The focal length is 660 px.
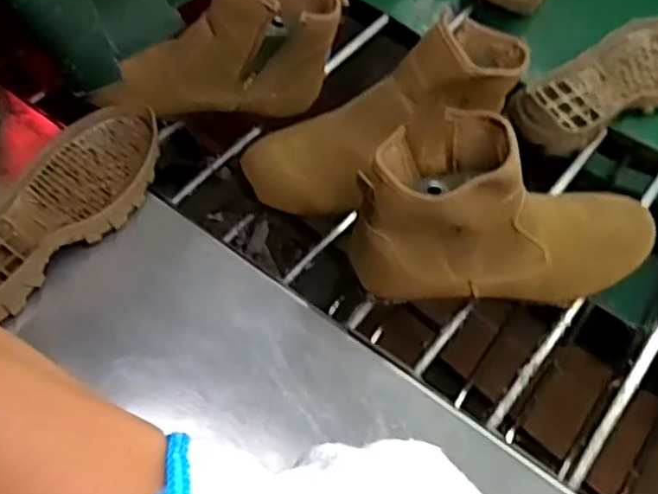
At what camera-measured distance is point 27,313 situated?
1.680 feet

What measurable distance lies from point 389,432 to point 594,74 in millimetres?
494

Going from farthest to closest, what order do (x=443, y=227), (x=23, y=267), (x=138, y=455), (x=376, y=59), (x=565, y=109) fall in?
1. (x=376, y=59)
2. (x=565, y=109)
3. (x=443, y=227)
4. (x=23, y=267)
5. (x=138, y=455)

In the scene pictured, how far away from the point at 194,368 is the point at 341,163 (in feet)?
0.763

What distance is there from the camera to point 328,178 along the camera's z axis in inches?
24.20

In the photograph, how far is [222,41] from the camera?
0.615 m

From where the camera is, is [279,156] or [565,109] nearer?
[279,156]

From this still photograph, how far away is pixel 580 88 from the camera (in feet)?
2.562

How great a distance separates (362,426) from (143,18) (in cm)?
45.9

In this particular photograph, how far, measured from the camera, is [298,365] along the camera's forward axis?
0.530 m

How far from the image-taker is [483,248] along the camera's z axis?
1.867ft

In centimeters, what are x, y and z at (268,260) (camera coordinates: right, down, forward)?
(-8.6, 1.9, 88.7)

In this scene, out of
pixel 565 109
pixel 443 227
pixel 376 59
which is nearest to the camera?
pixel 443 227

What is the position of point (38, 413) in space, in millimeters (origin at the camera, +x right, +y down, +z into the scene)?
(-82, 47, 171)

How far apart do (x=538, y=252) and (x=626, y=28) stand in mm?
401

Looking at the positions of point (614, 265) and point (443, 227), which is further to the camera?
point (614, 265)

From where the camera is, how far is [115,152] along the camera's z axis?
1.958ft

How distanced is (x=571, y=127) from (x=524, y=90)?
60 millimetres

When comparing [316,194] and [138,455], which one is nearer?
[138,455]

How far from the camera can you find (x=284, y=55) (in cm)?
63.7

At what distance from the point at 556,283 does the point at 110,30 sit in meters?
0.478

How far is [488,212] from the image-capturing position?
54.0 centimetres

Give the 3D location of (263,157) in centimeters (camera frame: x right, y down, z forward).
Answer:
(-6.2, -8.1, 59.4)
